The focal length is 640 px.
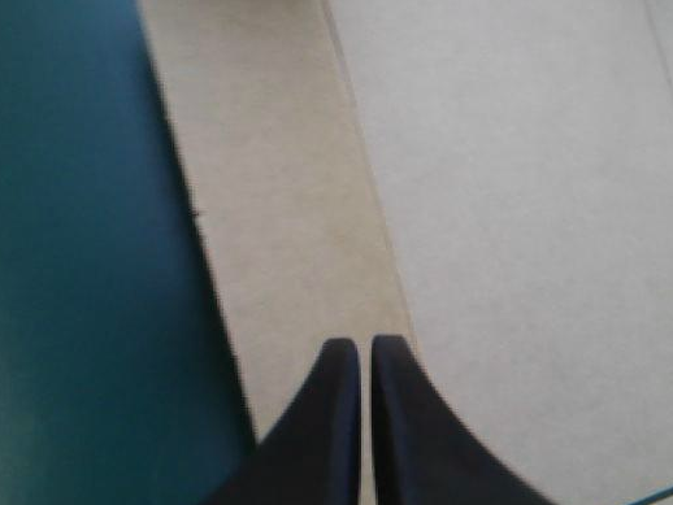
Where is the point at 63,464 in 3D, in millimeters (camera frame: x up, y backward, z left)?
(-81, -258, 105)

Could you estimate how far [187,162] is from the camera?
0.748 feet

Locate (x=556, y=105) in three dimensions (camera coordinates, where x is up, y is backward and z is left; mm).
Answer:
(76, -325, -113)

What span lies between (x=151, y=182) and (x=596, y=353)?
0.743ft

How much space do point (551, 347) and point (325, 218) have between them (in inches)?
5.18

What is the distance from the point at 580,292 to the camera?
31.9 centimetres

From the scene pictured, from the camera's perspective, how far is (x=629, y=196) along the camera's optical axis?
0.331 m

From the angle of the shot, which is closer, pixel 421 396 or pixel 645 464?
pixel 421 396

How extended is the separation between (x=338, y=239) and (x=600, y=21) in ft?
0.635

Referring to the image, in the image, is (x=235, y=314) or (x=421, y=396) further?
(x=235, y=314)

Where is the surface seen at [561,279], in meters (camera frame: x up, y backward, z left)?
(-0.014, -0.317, -0.112)

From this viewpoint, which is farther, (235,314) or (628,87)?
(628,87)

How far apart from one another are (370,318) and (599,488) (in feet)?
0.471

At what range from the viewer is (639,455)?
12.60 inches

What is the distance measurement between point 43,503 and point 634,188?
0.305 meters

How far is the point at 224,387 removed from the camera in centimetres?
27.5

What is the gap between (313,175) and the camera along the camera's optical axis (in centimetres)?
27.2

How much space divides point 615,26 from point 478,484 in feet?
1.088

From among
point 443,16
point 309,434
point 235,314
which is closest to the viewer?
point 309,434

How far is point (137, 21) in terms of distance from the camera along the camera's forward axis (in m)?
0.277

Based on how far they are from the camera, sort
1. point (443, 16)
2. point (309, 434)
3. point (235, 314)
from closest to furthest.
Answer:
point (309, 434), point (235, 314), point (443, 16)

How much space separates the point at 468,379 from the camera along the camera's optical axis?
11.86 inches

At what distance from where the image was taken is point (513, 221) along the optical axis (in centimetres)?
31.3
